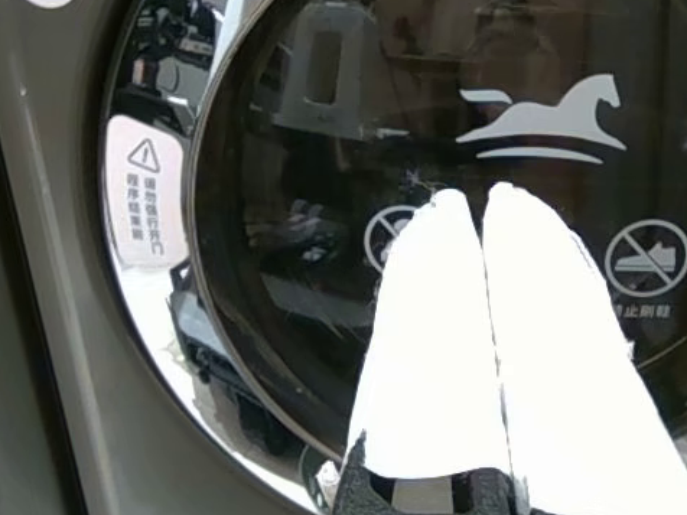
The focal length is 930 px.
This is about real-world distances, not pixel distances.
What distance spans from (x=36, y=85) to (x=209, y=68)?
4.30 inches

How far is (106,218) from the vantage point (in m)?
0.606

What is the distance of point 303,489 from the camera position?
69.1 cm

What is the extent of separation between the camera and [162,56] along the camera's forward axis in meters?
0.547

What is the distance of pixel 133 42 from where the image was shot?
54.5 cm

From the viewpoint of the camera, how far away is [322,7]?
0.523 metres

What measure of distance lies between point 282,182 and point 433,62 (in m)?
0.117

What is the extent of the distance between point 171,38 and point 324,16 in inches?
3.42

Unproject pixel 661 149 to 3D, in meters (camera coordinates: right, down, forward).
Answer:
(0.185, -0.063, 0.544)

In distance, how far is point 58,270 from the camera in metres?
0.652

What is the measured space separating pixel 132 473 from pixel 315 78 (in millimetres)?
353

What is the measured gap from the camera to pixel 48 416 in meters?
0.778

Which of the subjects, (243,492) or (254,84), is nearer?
(254,84)

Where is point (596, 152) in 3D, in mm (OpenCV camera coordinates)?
(148, -61, 549)

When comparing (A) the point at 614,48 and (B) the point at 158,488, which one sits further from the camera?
(B) the point at 158,488

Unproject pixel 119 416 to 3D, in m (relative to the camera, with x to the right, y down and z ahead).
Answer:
(-0.160, 0.114, 0.702)

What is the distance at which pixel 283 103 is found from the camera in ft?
1.817

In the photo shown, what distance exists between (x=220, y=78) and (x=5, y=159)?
210 mm

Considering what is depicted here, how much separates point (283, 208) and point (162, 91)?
99 millimetres

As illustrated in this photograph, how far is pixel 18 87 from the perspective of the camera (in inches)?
22.93
